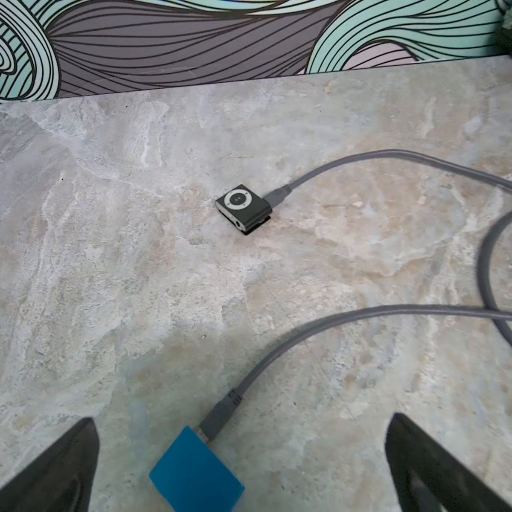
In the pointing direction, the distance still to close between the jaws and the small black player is 16.5 centimeters.
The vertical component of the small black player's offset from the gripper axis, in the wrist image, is 2.1 centimeters up.
